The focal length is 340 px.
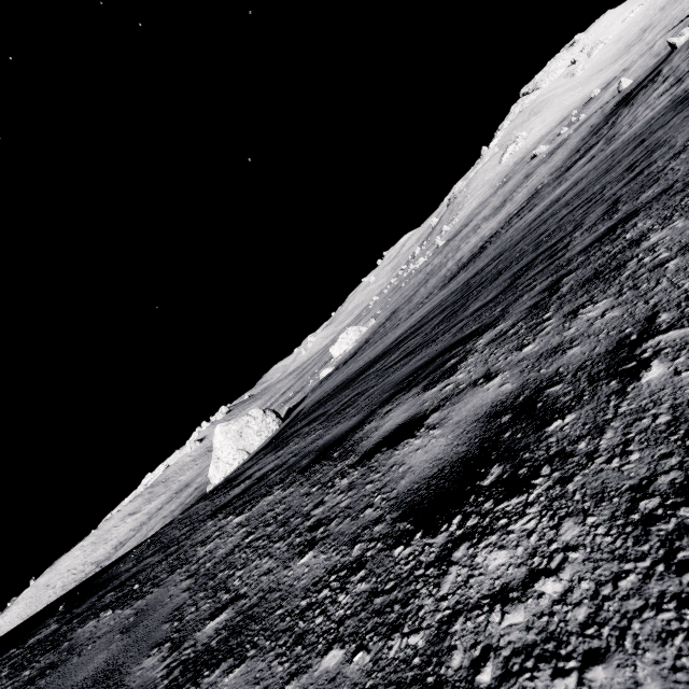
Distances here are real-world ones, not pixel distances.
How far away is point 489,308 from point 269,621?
4796 mm

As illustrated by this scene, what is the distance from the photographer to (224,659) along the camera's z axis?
1.45 metres

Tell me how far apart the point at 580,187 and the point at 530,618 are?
16577 mm

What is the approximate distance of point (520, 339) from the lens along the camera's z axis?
2.61 m

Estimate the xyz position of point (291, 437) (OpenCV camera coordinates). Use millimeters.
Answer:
(-1075, 1878, 6949)

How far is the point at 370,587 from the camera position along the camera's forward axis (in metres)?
1.28

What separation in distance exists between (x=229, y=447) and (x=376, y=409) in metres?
19.7

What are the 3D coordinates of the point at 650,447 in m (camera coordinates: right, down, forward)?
(0.91, 0.30, 1.02)

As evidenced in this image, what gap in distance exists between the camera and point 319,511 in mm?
2236

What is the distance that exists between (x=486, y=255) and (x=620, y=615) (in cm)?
2123

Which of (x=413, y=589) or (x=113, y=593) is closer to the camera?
(x=413, y=589)

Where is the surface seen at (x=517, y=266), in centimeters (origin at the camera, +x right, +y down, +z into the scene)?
(387, -175, 772)

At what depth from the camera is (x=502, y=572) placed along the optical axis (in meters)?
0.98

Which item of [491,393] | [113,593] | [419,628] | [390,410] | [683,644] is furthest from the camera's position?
[113,593]

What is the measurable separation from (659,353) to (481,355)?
1518mm

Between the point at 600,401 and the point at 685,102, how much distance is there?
17058 millimetres

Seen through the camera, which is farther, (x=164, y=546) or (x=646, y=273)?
(x=164, y=546)

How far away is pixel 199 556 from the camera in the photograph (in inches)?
125

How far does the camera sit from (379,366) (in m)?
9.54

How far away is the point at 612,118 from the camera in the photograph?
28234 mm

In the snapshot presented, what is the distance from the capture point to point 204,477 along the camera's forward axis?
5234cm

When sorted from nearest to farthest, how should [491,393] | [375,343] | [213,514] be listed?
[491,393] < [213,514] < [375,343]

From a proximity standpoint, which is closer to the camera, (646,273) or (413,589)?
(413,589)
